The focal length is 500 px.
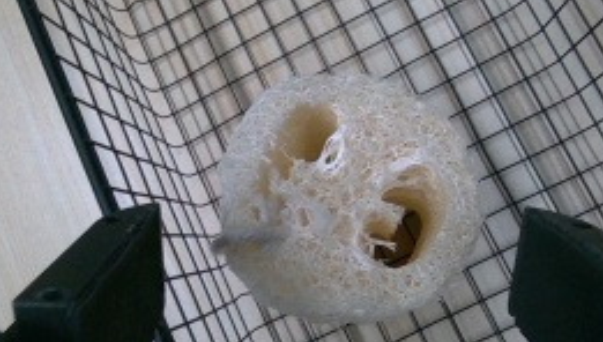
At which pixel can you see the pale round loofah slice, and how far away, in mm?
(347,216), 111 mm

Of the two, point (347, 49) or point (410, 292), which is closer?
point (410, 292)

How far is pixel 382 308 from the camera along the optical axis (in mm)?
107

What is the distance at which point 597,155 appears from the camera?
0.611 ft

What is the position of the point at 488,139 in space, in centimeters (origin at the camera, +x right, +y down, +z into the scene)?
(7.0, -1.2, 19.1)

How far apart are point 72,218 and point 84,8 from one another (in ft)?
0.30

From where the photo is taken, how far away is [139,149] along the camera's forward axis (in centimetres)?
20.7

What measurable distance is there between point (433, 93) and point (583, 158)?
59 millimetres

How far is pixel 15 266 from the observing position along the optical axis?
207 millimetres

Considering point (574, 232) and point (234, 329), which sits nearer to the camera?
point (574, 232)

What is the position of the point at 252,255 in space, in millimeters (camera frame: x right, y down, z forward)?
(-11, 19, 110)

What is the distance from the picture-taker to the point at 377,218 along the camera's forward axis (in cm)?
11.2

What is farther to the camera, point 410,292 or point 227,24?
point 227,24

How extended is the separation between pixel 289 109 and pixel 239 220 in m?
0.03

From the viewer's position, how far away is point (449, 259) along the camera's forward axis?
0.361 ft

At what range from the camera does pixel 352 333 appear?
18.7cm

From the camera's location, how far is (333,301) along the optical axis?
107mm

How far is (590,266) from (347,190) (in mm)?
51
